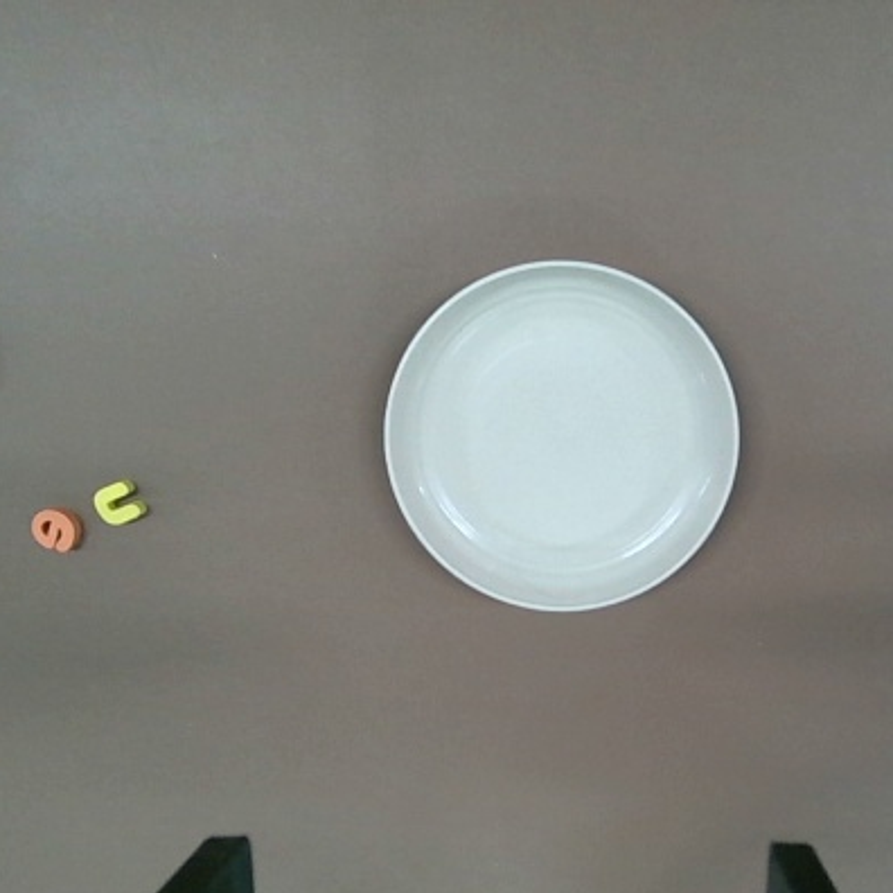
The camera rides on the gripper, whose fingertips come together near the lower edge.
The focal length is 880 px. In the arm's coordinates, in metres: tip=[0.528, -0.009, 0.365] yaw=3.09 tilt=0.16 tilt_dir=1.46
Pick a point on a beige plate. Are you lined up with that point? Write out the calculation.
Beige plate: pixel (564, 436)
Where the gripper would land: (557, 476)
Error right in the image ≈ 0.005 m
Error up in the image ≈ 0.023 m
Image right, in the arm's axes = (cos(yaw), sin(yaw)) = (cos(3.09), sin(3.09)) = (-0.999, 0.052)
Image up, in the arm's axes = (-sin(yaw), cos(yaw)) = (-0.052, -0.999)
Move = error right × image right + error up × image up = 0.005 × (-0.999, 0.052) + 0.023 × (-0.052, -0.999) = (-0.006, -0.023) m
Target = tip + move = (0.528, -0.009) + (-0.006, -0.023) = (0.522, -0.032) m
Length of the move = √((-0.006)² + (-0.023)²) = 0.024 m
Lined up (within 0.02 m)? 0.024 ≥ 0.02, so no
